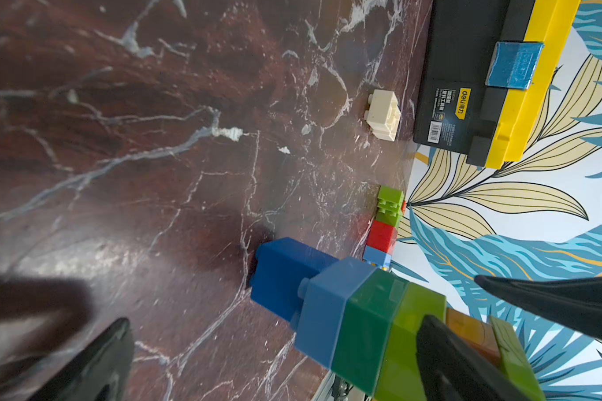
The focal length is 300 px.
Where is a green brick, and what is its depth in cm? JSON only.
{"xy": [374, 302], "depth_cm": 13.2}
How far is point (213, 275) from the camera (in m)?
0.149
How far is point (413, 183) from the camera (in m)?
0.770
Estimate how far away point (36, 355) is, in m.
0.085
